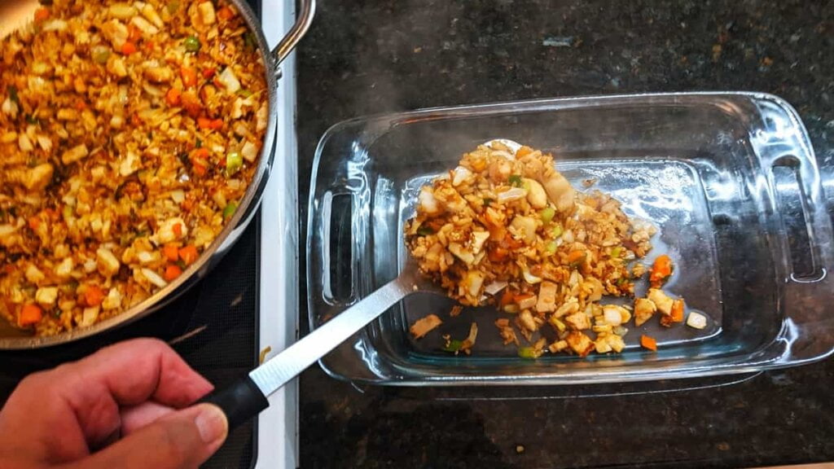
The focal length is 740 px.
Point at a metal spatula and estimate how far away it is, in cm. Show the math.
Pixel: (313, 347)
Endpoints: (222, 410), (421, 275)
Apparent span = √((421 - 222)² + (410 - 275)²) = 240 px
Real span ≈ 14.5 cm
Depth = focal length · real span / apparent span = 740 · 14.5 / 240 = 44.7 cm
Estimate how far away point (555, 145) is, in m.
0.586
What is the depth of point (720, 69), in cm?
61.1
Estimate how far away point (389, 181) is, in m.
0.584
